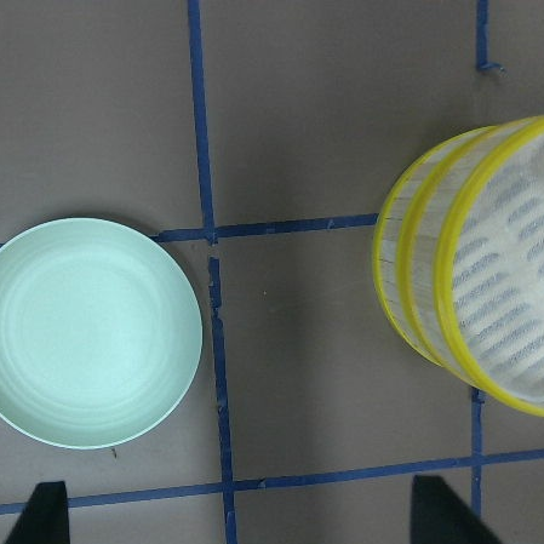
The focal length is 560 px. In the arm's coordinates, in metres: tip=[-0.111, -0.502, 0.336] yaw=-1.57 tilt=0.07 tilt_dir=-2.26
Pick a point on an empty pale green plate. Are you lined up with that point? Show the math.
Empty pale green plate: pixel (82, 331)
Going straight down, the gripper lands at: (186, 302)
Gap right in the image ≈ -0.091 m
Gap up in the image ≈ -0.026 m
Image right, in the arm's axes = (cos(yaw), sin(yaw)) = (cos(-1.57), sin(-1.57)) = (0.001, -1.000)
Image up, in the arm's axes = (-sin(yaw), cos(yaw)) = (1.000, 0.001)
Move = gap right · image right + gap up · image up = -0.091 · (0.001, -1.000) + (-0.026) · (1.000, 0.001) = (-0.026, 0.091) m
Goal = tip + move = (-0.111, -0.502) + (-0.026, 0.091) = (-0.137, -0.411) m
Distance to move = √((-0.026)² + 0.091²) = 0.095 m
Lined up (within 0.02 m)? 0.095 ≥ 0.02, so no
